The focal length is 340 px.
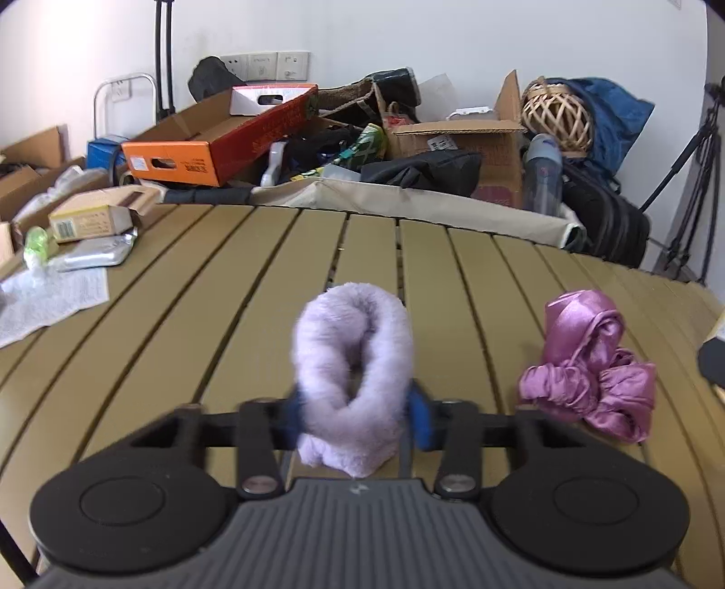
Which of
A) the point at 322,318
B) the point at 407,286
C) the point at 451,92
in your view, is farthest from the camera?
the point at 451,92

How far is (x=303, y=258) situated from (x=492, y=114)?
0.59 meters

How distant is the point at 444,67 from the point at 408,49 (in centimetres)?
10.5

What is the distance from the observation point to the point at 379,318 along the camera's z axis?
0.520 feet

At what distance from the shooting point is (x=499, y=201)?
0.51m

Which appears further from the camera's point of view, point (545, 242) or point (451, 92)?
point (451, 92)

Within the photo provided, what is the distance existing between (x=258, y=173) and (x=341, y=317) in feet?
1.44

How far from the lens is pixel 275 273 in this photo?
0.29 m

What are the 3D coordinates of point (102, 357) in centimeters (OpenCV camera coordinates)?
(-18.3, 3.9, 18.7)

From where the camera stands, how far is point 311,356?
0.449 ft

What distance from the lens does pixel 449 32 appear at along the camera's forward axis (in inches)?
25.52

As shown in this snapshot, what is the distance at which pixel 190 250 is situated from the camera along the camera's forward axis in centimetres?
30.8

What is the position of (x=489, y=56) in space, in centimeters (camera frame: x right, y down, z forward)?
(33.9, -64.8, 67.2)

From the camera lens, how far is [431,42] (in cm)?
67.4

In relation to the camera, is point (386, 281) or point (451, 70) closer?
point (386, 281)

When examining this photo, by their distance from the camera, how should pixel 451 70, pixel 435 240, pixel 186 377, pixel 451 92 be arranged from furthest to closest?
pixel 451 70, pixel 451 92, pixel 435 240, pixel 186 377

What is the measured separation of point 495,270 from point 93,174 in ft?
2.96

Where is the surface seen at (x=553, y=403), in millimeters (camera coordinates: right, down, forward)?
(109, 57, 164)

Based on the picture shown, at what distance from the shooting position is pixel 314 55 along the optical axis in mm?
718

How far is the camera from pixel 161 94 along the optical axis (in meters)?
0.55

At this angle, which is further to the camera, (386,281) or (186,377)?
(386,281)

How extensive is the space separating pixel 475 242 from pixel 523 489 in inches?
13.89

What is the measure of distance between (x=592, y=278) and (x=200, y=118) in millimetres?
753
